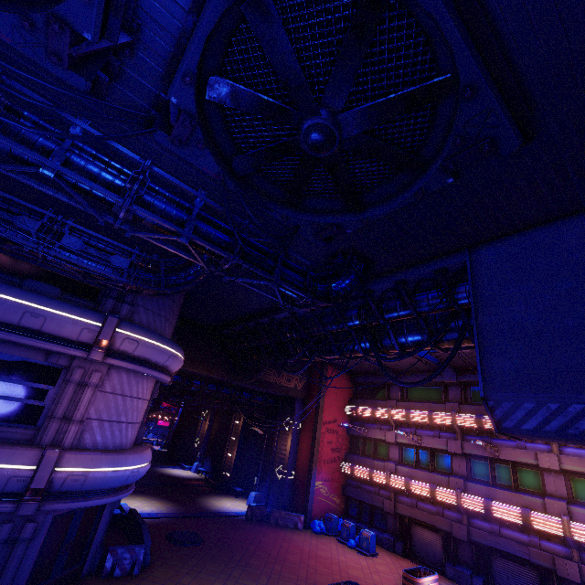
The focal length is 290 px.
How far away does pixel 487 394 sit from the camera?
24.4 ft

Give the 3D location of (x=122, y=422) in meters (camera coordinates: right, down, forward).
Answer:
(-6.99, 5.34, 12.00)

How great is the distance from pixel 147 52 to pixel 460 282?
11150 mm

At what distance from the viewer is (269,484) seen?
25594 mm

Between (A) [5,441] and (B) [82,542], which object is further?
(B) [82,542]

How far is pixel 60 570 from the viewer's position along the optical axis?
1059cm

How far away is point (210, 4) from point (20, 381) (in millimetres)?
12520

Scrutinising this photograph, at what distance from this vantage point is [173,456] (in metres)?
43.9

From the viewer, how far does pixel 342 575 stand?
51.5 feet

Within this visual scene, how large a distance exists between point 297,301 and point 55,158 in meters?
6.25

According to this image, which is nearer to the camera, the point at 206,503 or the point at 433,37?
the point at 433,37

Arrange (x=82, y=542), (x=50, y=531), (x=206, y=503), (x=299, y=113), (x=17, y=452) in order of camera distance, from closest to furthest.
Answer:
(x=299, y=113) → (x=17, y=452) → (x=50, y=531) → (x=82, y=542) → (x=206, y=503)

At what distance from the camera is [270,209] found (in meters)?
7.40

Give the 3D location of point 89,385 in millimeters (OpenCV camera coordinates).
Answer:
(-7643, 3487, 10992)

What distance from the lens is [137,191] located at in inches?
239

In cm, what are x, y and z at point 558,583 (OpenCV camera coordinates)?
(1334, 1463, 1470)

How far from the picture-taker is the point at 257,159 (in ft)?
20.7

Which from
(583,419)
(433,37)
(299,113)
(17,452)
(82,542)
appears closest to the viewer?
(433,37)

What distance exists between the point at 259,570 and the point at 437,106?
65.7 feet

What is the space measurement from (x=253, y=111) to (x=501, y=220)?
23.5ft

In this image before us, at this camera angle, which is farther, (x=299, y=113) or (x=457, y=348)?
(x=457, y=348)

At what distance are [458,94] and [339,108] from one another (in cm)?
189

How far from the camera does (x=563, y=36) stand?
14.8 ft
